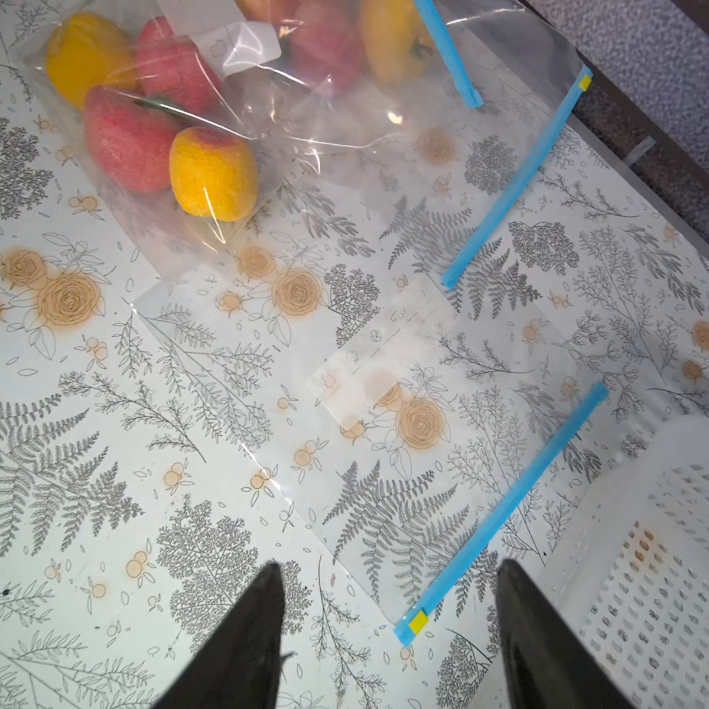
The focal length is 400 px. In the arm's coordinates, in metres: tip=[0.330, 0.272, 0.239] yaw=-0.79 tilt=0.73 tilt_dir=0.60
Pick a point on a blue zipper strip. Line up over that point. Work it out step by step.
Blue zipper strip: pixel (409, 626)
Where the gripper would land: (341, 504)
Gap right in the image: about 0.053 m
Gap up in the image: about -0.080 m
Image right, in the arm's axes = (cos(yaw), sin(yaw)) = (cos(-0.79), sin(-0.79)) = (0.704, -0.710)
Image up, in the arm's axes = (-sin(yaw), cos(yaw)) = (0.710, 0.704)
Move = gap right * image right + gap up * image up = 0.053 * (0.704, -0.710) + (-0.080) * (0.710, 0.704) = (-0.019, -0.094) m
Goal = tip + move = (0.330, 0.272) + (-0.019, -0.094) = (0.311, 0.178) m
Distance to move = sqrt((-0.019)^2 + (-0.094)^2) = 0.096 m
Already lined up (within 0.02 m)? 0.096 >= 0.02, so no
